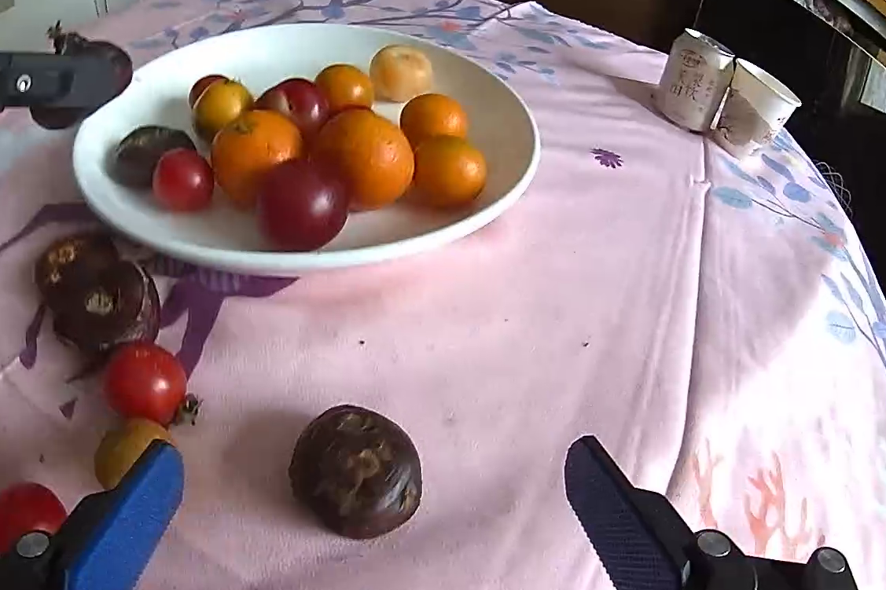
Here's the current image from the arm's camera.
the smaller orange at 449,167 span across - 1.3 in.
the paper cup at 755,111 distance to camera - 12.0 in.
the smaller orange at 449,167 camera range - 8.2 in.
